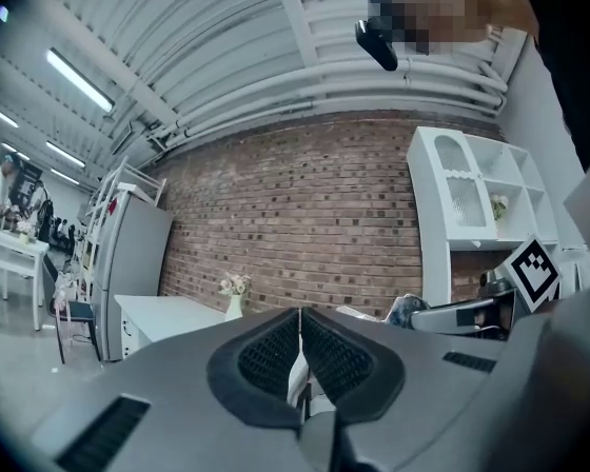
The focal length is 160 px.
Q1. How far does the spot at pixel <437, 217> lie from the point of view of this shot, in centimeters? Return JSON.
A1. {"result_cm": 59.1}

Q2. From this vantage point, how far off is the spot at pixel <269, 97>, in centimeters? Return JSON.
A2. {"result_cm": 119.8}

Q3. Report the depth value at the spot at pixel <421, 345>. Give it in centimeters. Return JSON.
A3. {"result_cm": 4.9}

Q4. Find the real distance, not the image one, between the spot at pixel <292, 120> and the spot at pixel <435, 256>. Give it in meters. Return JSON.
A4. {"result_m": 1.710}

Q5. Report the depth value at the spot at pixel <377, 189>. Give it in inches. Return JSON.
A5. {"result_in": 38.9}

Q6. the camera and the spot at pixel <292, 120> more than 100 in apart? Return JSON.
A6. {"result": false}

